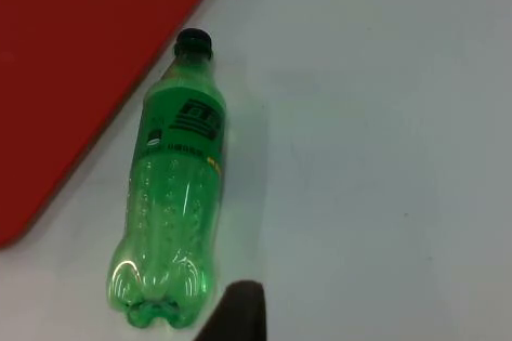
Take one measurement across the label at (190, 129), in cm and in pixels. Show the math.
Actual size ≈ 5.6 cm
Edges: (141, 123), (222, 134)
Size in pixels = √((222 − 141)² + (134 − 123)²) = 82 px
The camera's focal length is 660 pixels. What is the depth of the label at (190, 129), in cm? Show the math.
Depth = focal length × actual size / size in pixels = 660 × 5.6 / 82 = 45.1 cm
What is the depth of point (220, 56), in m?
0.575
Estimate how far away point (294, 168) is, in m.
0.493
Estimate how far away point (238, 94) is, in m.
0.544
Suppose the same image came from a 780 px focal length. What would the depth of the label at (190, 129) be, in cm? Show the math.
Depth = focal length × actual size / size in pixels = 780 × 5.6 / 82 = 53.3 cm
